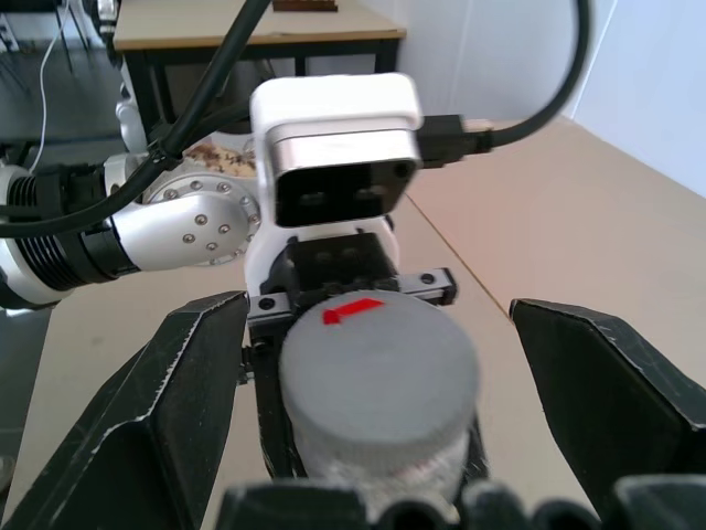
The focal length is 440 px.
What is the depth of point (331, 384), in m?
0.102
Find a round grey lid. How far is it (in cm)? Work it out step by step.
Position in the image: (381, 383)
Edges: (280, 361), (475, 395)
Size in the image = √((475 - 280)² + (395 - 361)²) = 198 px
Physical size ≈ 4.7 cm
Depth = focal length × physical size / size in the image = 440 × 4.7 / 198 = 10.4 cm
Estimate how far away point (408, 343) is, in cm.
11.1
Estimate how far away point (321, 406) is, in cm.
9.7
